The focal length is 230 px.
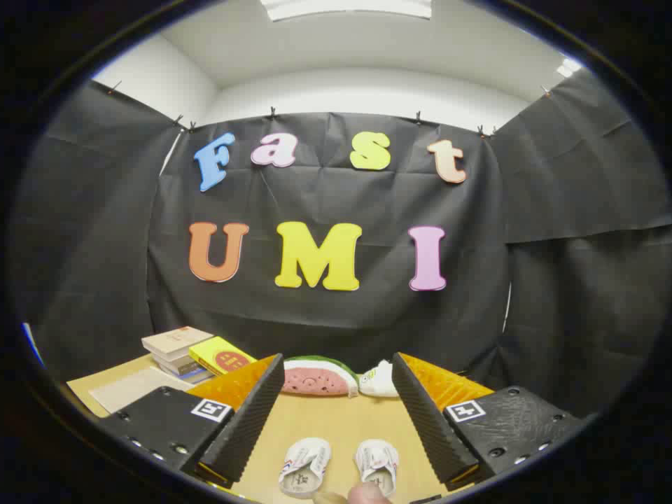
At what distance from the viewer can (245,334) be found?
2.906ft

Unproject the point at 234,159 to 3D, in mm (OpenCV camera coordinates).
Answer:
(-534, -547, 993)

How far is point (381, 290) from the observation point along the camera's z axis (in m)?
0.881

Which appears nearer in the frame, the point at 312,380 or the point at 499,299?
the point at 312,380

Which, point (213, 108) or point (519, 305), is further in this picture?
point (213, 108)

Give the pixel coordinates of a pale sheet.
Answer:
(127, 388)

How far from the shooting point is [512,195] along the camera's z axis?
80.4cm

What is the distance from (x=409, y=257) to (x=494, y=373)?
831 millimetres

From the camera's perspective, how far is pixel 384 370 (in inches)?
23.08

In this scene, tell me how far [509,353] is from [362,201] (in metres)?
1.060

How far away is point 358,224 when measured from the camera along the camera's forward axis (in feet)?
3.023

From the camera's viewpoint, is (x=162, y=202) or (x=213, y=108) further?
(x=213, y=108)

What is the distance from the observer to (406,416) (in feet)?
1.440

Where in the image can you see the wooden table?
(326, 427)

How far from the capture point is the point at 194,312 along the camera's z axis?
898 mm

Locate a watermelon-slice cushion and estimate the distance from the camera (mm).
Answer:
(319, 376), 575 mm

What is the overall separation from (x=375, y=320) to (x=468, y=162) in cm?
98.6

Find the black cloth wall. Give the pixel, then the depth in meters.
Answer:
[326,322], 0.879 meters

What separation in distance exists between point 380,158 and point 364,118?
31.0cm

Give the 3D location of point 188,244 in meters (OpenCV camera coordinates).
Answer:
(-0.736, -0.045, 0.949)

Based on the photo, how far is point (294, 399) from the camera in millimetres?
548
